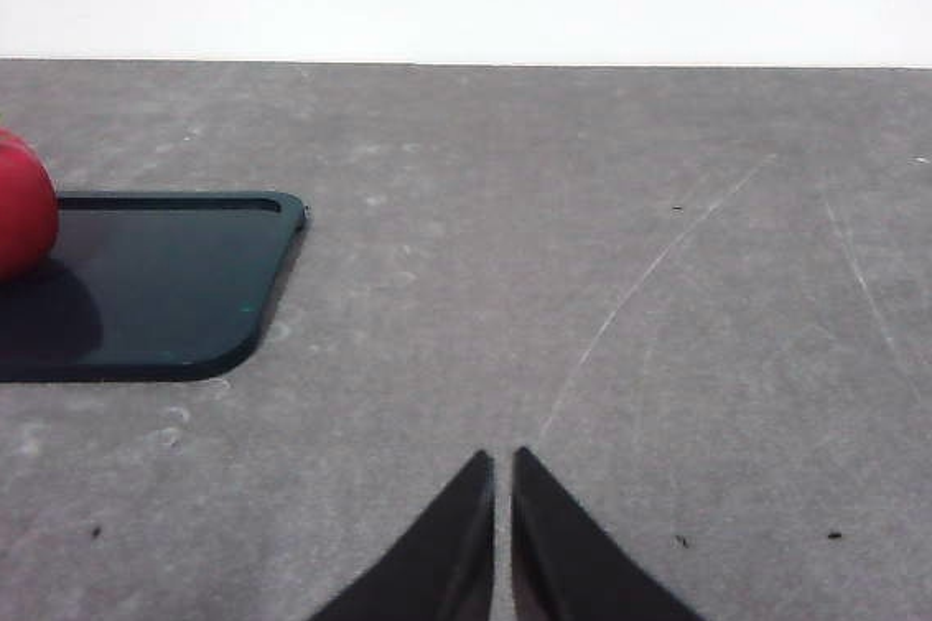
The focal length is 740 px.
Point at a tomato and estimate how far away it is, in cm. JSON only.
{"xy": [9, 203], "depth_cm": 33.5}
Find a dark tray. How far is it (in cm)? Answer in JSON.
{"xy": [153, 285], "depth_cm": 36.5}
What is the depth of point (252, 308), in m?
0.345
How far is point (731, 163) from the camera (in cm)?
52.1
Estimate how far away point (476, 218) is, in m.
0.444
